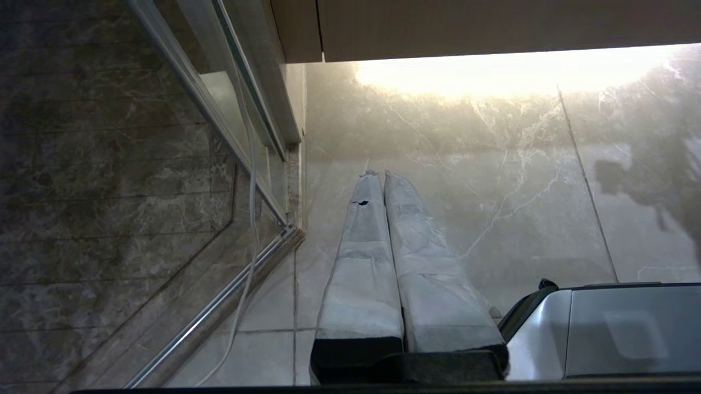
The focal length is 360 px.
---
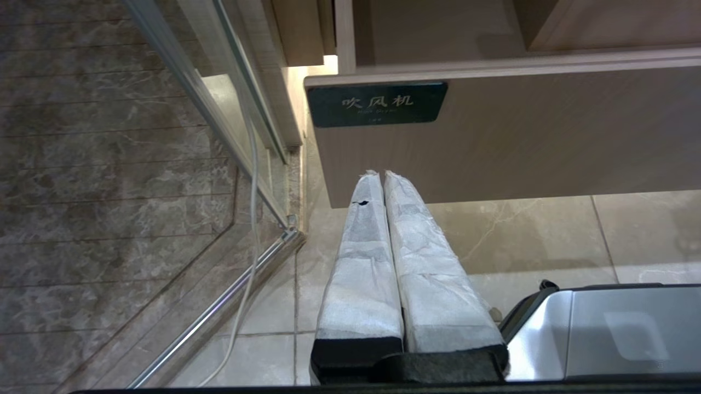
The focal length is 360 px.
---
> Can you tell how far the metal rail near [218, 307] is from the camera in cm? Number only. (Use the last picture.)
59.9
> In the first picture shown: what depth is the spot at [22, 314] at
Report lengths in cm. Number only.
61.7
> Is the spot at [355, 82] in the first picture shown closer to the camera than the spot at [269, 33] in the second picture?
no
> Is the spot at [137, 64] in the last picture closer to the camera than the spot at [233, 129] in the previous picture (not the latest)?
no
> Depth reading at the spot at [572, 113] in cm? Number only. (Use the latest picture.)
27.7
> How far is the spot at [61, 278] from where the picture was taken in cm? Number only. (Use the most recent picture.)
63.7
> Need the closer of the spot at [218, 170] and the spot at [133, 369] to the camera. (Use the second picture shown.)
spot at [133, 369]
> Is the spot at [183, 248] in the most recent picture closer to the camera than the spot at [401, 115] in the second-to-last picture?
yes
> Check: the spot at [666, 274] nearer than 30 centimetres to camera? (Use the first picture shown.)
no
